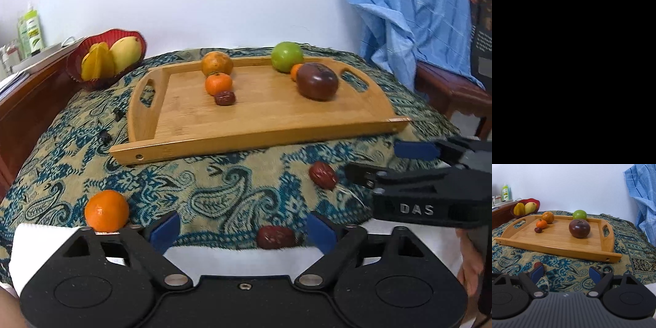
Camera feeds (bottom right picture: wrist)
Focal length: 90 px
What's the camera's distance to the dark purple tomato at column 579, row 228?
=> 25.9 cm.
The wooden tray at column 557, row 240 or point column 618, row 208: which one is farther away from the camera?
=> Point column 618, row 208.
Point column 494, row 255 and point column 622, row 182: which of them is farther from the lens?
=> Point column 622, row 182.
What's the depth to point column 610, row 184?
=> 56.1 cm.
